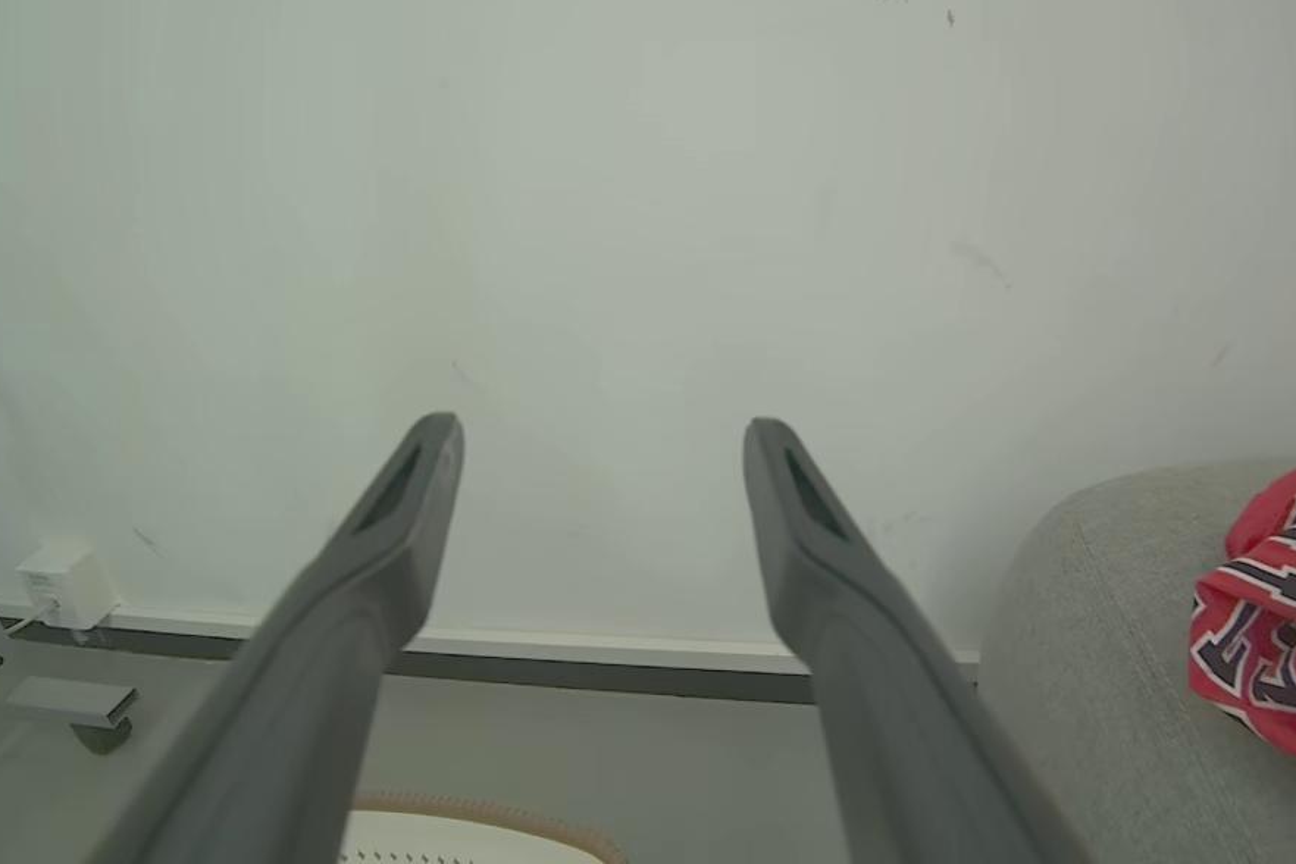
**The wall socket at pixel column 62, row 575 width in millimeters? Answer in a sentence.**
In reality, the wall socket at pixel column 62, row 575 is 93 millimeters wide.

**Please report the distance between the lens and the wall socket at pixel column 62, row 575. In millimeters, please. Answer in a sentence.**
The picture puts the wall socket at pixel column 62, row 575 at a depth of 858 millimeters.

